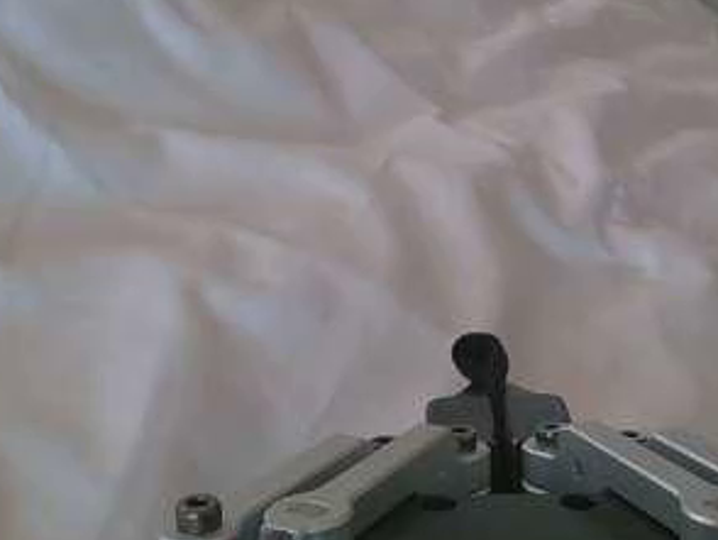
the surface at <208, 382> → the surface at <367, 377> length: 4.7 cm
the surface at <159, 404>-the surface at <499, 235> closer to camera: The surface at <159, 404>
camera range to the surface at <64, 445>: 20.3 cm
